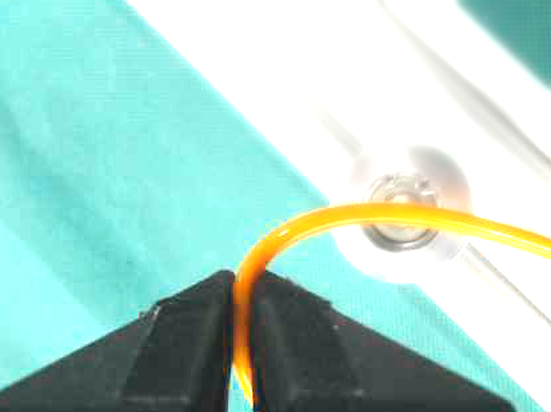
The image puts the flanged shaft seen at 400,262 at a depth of 19.3 cm.
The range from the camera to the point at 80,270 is 29.4 cm.
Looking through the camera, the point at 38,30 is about 28.9 cm away.
